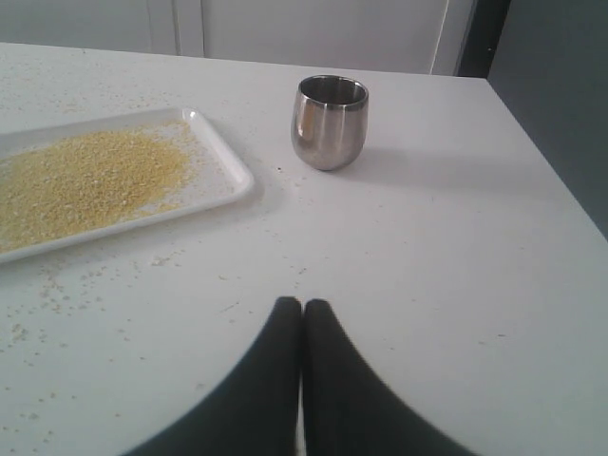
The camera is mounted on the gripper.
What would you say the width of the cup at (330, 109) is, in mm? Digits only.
70
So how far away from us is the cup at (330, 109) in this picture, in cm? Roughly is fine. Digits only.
42
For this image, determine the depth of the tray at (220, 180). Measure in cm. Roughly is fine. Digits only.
45
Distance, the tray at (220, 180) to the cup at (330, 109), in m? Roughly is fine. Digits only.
0.12
